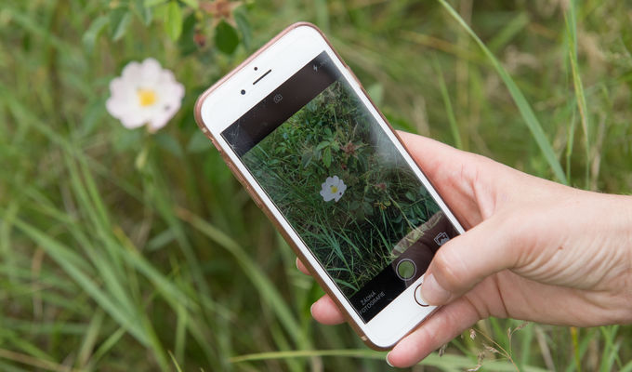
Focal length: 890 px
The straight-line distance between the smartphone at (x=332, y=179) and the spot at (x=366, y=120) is 3 centimetres.
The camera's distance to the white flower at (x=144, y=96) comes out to 47 centimetres.
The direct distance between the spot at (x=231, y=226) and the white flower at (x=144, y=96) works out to 13 centimetres.
